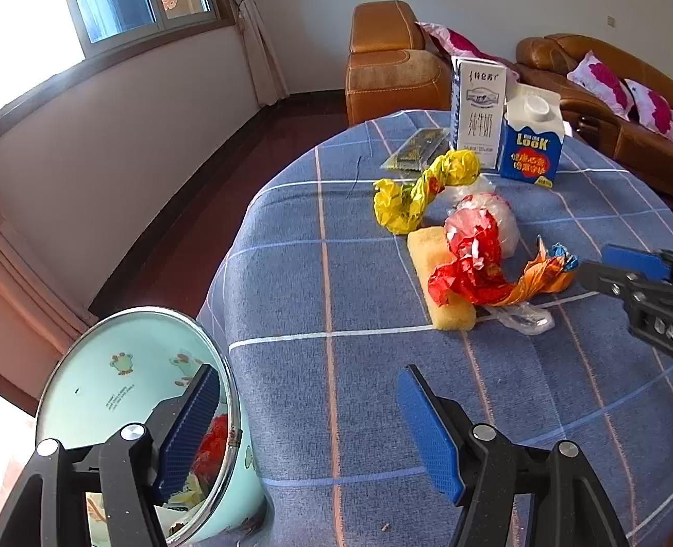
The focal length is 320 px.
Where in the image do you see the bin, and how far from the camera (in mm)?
(122, 363), 276 mm

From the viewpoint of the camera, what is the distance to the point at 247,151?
77.33 inches

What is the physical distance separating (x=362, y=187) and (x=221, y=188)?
5.010 ft

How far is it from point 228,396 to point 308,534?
0.104 metres

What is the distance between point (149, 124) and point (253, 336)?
148.0cm

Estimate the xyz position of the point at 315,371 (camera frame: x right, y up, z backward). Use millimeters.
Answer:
(-12, -59, -186)

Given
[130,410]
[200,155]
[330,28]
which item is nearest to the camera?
[130,410]

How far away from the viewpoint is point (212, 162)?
171.3cm

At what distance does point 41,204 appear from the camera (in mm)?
710

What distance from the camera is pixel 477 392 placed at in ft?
0.556

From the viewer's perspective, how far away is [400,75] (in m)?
0.944

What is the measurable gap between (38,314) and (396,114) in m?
1.070

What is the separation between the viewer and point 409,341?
200 millimetres

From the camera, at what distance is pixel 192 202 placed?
1569mm

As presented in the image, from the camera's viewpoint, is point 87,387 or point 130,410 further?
point 130,410

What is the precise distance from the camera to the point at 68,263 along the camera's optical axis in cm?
85.4

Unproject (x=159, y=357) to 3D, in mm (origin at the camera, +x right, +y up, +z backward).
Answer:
(-188, -89, -294)

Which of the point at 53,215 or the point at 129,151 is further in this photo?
the point at 129,151
